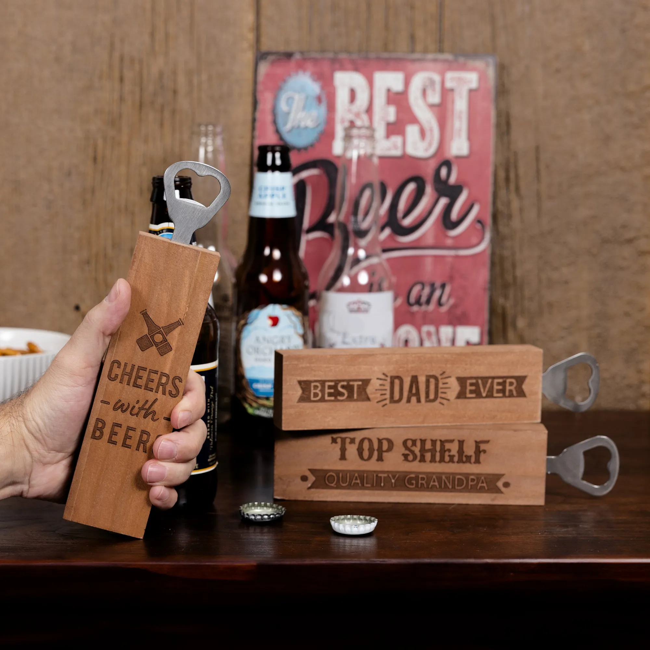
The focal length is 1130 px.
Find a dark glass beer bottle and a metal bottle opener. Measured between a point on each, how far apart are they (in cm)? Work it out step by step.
Dark glass beer bottle: pixel (201, 360), depth: about 69.6 cm
Metal bottle opener: pixel (190, 208), depth: about 62.6 cm
Gap across the image: about 8.7 cm
Depth gap = 69.6 - 62.6 = 7.0 cm
Distance = sqrt(gap across the image^2 + depth gap^2) = sqrt(8.7^2 + 7.0^2) = 11.2 cm
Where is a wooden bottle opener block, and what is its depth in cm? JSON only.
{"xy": [141, 383], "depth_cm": 63.7}
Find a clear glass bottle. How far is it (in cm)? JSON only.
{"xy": [228, 264], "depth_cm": 92.5}
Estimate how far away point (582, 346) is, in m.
0.962
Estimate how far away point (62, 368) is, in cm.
64.5
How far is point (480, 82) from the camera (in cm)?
93.2
